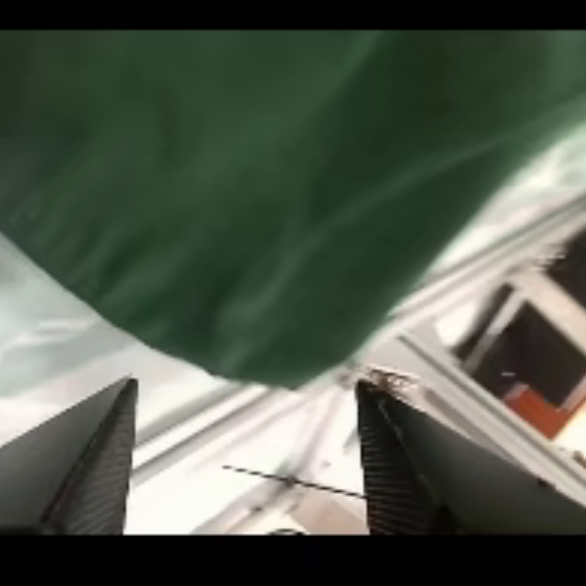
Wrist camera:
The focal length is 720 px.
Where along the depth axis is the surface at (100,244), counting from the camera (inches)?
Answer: 6.8 inches.
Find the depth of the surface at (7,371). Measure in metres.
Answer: 0.175 metres.
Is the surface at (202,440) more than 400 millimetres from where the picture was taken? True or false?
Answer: False.
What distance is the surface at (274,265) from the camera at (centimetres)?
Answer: 24.8 centimetres.
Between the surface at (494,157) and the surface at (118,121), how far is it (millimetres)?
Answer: 234 millimetres.
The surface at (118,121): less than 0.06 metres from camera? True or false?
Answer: False.
